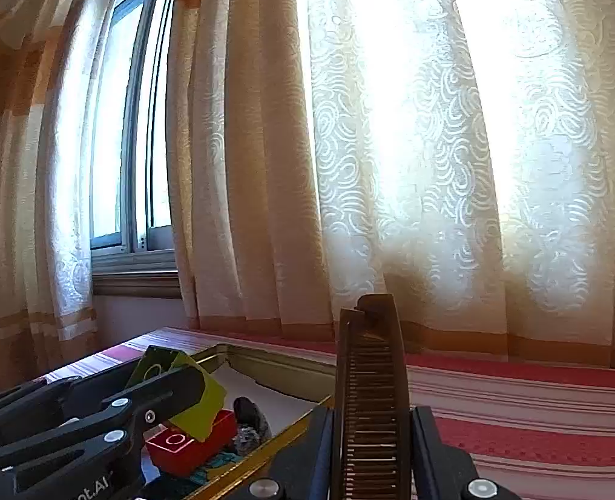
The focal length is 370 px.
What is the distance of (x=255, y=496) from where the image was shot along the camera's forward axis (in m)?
0.068

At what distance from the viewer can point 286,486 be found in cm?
7.3

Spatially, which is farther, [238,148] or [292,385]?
[238,148]

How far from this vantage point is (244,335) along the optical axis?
626 mm

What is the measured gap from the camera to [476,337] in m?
0.446

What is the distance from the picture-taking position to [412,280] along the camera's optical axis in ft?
1.648

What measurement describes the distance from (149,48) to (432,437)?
119.0 centimetres

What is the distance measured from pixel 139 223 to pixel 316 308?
0.653 m

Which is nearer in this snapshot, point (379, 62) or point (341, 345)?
point (341, 345)

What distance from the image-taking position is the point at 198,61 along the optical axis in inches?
24.15

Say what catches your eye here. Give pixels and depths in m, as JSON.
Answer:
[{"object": "brown wooden comb", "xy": [371, 425], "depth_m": 0.104}]

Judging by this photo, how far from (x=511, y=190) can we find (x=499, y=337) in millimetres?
196

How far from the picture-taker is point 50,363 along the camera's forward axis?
0.884 m

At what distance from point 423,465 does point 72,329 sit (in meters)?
1.037

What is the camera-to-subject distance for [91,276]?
0.928 metres

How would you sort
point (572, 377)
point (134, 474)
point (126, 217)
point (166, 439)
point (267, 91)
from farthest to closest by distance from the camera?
1. point (126, 217)
2. point (267, 91)
3. point (572, 377)
4. point (166, 439)
5. point (134, 474)

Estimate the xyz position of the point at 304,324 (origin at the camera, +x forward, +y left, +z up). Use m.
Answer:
(0.571, 0.005, -0.115)

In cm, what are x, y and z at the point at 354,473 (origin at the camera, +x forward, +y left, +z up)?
(9.2, -1.2, -6.4)
